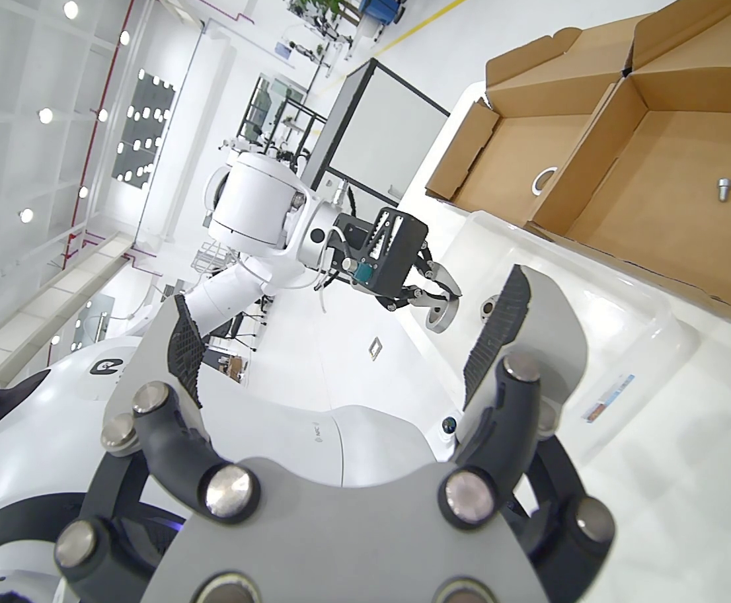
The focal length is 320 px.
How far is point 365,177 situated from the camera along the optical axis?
3.419 ft

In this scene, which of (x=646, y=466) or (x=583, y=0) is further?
(x=583, y=0)

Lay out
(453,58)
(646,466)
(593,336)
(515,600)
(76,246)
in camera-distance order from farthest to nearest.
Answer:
(76,246) > (453,58) > (593,336) > (646,466) > (515,600)

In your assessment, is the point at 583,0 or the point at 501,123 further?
the point at 583,0

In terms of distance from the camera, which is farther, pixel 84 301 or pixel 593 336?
pixel 84 301

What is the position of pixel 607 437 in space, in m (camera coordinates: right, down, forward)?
(0.250, 0.142, 0.332)

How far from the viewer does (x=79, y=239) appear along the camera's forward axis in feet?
17.26

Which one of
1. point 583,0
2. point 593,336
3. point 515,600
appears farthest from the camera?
point 583,0

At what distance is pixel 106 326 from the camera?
5385 millimetres

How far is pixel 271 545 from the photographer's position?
2.09 inches

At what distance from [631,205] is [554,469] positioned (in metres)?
0.45

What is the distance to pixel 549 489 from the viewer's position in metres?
0.08

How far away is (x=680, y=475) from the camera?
275mm

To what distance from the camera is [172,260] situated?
18.789 ft

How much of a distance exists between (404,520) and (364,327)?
243.1cm

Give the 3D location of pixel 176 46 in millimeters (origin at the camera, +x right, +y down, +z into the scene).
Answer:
(-3029, -4044, 4474)

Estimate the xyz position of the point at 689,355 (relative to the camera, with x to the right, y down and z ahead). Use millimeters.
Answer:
(308, 53, 295)

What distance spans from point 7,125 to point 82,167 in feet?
5.25

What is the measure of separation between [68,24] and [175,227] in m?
3.15

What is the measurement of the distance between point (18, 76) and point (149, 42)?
2075mm

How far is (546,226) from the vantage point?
0.43m

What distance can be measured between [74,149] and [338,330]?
17.498 ft

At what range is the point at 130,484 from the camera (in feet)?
0.23
